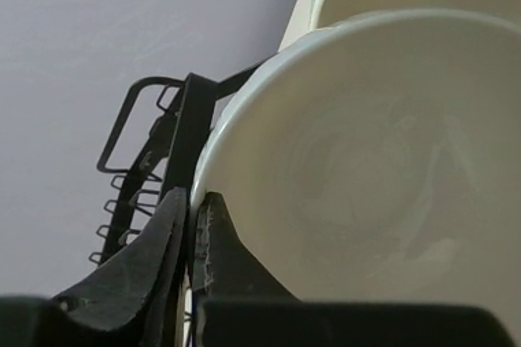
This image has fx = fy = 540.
remaining TCP advance to the plain white round bowl at (431, 155): 1.4 centimetres.
the dish rack at (147, 181) distance from fingertips: 34.6 centimetres.
left/right shift for the plain white round bowl at (431, 155): 6.7 centimetres to the right.
